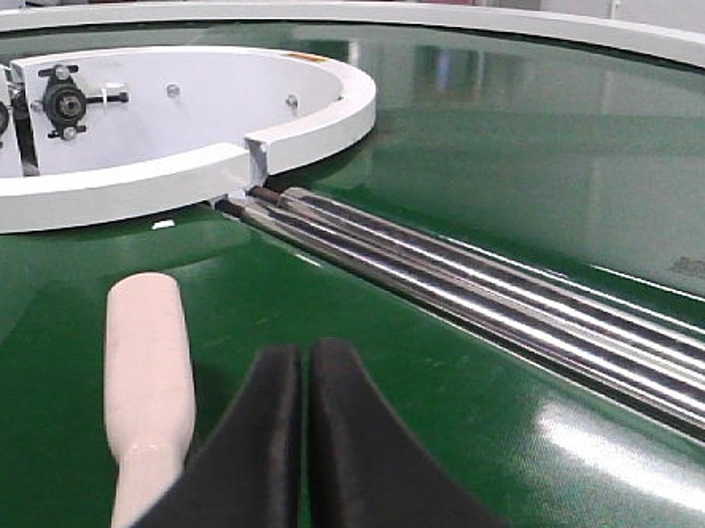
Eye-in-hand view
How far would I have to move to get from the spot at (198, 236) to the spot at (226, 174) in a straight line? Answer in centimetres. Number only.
8.0
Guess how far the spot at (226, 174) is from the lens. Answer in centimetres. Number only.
66.8
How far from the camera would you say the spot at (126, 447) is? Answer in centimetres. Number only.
29.2
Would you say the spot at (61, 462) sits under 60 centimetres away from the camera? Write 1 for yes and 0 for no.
1
